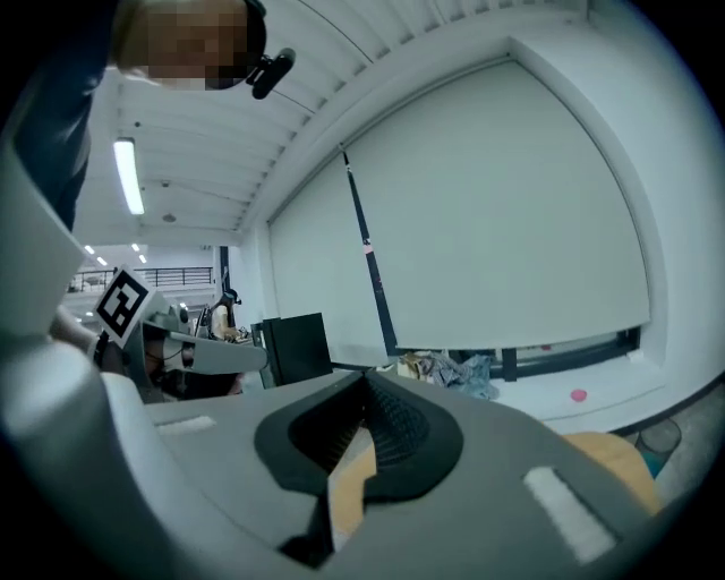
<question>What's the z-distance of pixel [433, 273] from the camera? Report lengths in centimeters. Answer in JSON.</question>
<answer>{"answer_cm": 103.5}</answer>
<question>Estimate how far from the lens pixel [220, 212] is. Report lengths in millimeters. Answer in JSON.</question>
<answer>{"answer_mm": 2158}</answer>
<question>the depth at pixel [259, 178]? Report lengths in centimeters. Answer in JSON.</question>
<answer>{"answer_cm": 185.7}</answer>
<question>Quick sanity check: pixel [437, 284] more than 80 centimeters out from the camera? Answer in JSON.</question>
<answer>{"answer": true}</answer>
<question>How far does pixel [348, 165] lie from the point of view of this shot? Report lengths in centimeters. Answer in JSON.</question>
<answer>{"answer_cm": 137.6}</answer>
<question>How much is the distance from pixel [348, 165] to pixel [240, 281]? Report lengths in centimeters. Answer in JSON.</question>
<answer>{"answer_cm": 295.9}</answer>
